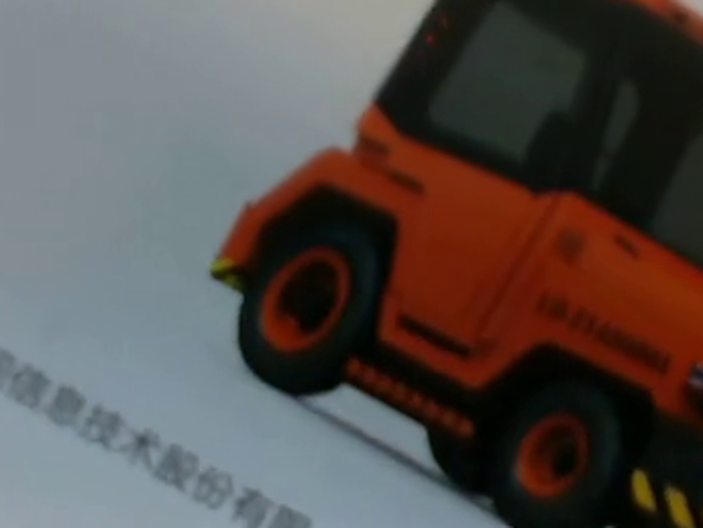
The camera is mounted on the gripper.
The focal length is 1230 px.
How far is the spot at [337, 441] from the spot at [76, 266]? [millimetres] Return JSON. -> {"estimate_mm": 39}
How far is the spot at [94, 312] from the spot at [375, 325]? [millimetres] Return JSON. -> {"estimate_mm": 35}
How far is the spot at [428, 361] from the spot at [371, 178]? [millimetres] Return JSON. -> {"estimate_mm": 24}
